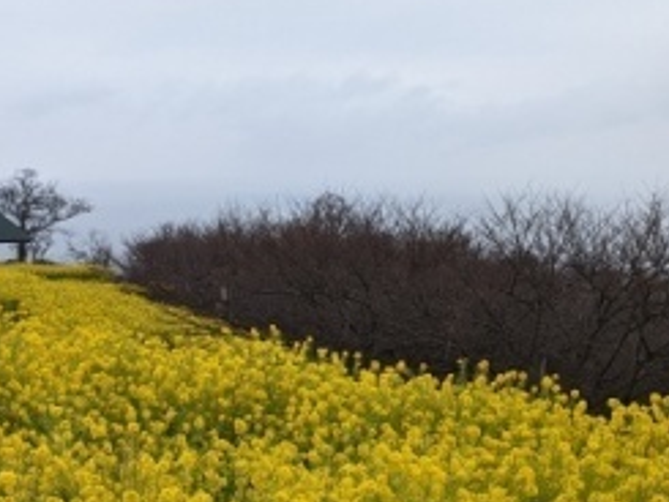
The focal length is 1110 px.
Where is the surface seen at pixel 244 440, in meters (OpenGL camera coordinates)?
(-0.71, -1.50, -8.68)

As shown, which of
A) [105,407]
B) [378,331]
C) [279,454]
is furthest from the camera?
[378,331]

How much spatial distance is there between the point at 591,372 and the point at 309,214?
1216 cm

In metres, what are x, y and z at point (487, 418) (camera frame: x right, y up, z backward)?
(1.29, -1.44, -9.67)

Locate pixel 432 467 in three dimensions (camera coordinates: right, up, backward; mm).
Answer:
(598, -1337, -6881)

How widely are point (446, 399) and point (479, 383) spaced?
3.34ft

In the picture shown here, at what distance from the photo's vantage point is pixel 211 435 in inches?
346

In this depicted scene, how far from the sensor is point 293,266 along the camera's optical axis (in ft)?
81.1

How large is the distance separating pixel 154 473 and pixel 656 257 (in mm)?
12293

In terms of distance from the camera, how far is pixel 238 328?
1006 inches

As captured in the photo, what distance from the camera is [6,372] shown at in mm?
9781

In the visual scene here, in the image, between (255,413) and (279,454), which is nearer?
(279,454)

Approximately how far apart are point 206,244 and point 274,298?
26.5 feet

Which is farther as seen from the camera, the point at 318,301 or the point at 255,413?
the point at 318,301

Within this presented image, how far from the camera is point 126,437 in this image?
848 cm

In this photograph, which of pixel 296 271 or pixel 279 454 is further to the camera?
pixel 296 271

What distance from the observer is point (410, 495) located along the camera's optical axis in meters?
6.66

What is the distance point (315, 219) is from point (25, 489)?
22023 millimetres

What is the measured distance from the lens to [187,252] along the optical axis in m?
34.1

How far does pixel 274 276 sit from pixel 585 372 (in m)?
9.60

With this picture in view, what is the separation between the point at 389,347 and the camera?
21.1 m

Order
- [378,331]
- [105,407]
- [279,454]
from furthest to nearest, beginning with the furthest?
[378,331], [105,407], [279,454]

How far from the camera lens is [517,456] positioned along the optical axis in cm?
775
